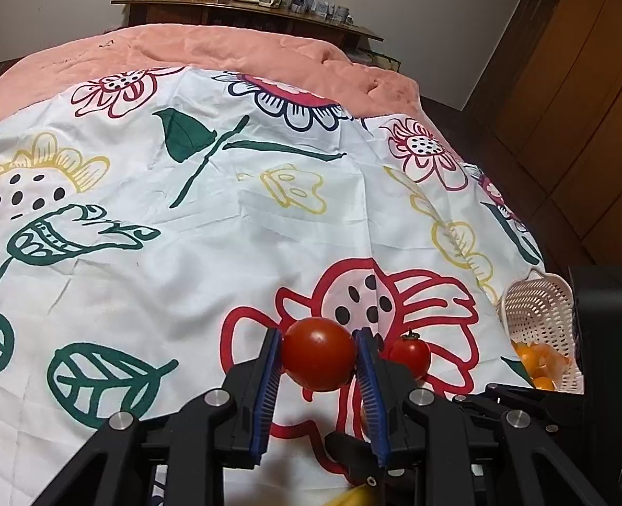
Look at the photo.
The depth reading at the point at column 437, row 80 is 2.81 m.
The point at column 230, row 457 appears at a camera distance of 0.07 m.
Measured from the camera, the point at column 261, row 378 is 0.09 m away.
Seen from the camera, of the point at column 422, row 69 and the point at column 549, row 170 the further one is the point at column 422, row 69.
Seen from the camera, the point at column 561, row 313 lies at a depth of 0.34 m.
